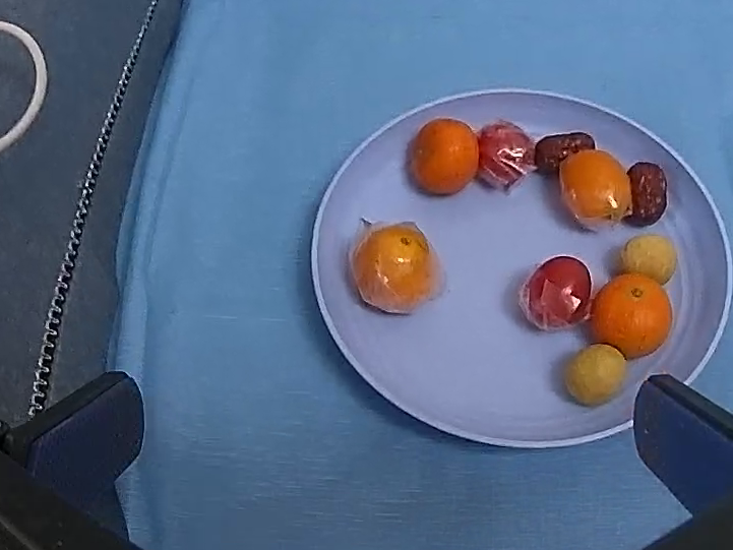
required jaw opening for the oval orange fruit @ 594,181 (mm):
35
